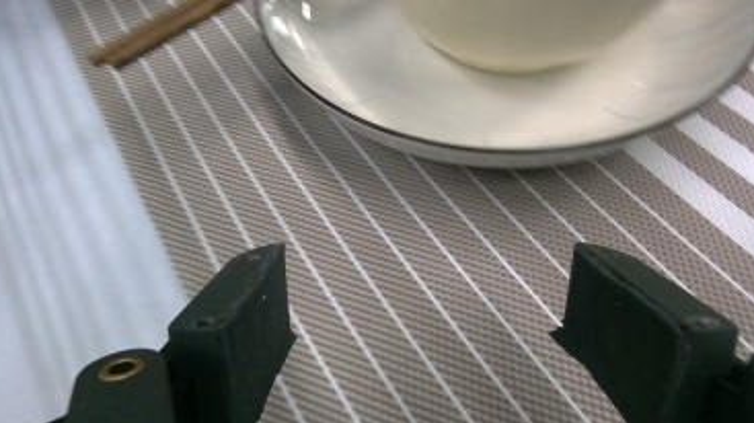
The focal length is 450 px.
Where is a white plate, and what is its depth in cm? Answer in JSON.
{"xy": [463, 116], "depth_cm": 16.0}
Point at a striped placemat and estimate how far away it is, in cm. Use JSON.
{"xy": [432, 399], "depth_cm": 12.4}
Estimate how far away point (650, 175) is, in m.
0.154
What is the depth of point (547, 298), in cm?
13.6
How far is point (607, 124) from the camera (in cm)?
15.1
